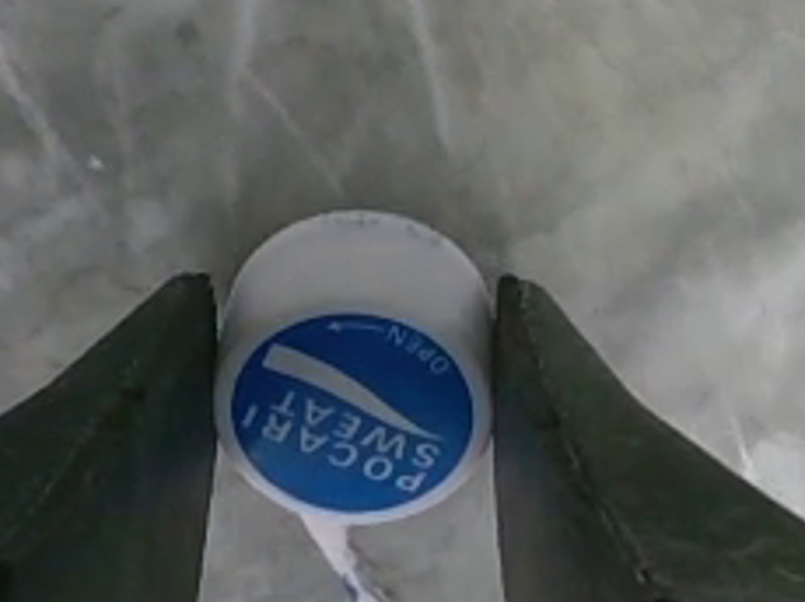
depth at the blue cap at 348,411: 13.7 centimetres
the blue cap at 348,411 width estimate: 2.5 centimetres
